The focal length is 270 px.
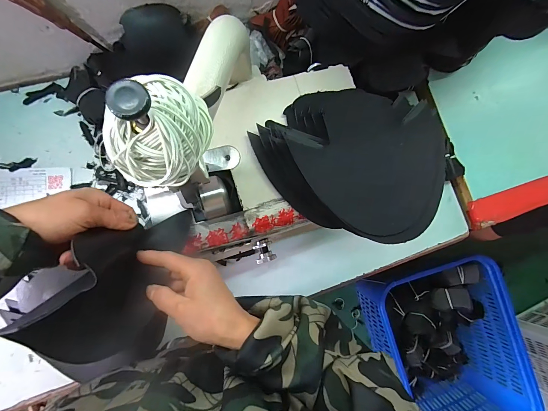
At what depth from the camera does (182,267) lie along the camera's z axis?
28.6 centimetres

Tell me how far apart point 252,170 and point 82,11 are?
35.3 cm

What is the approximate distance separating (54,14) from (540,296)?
211.8 cm

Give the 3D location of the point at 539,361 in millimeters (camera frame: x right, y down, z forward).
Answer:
(1247, 734, 1276)

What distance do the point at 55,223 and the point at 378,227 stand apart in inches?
13.94

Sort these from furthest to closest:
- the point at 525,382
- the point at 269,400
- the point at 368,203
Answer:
the point at 525,382
the point at 368,203
the point at 269,400

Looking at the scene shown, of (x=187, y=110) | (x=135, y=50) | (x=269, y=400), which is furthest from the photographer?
(x=135, y=50)

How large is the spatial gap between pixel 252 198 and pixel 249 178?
1.09 inches

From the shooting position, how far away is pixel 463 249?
49.77 inches

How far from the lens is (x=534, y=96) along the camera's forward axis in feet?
2.034

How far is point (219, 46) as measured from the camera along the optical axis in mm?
280

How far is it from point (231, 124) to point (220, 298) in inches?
9.25

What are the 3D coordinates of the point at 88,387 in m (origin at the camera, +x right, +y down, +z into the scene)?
(-0.205, 0.201, 0.300)

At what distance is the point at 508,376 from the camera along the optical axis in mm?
1074

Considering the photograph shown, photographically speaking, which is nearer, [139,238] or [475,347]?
[139,238]

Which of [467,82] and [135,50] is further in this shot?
[467,82]

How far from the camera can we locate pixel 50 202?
247 mm

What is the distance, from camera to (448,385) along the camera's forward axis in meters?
1.239

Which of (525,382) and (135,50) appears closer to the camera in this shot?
(135,50)

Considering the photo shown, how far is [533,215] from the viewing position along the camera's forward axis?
3.713 ft

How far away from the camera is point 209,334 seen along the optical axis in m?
0.264

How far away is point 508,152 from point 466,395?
3.873 ft

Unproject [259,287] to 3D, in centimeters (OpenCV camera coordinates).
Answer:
(-2.7, 15.3, 50.8)
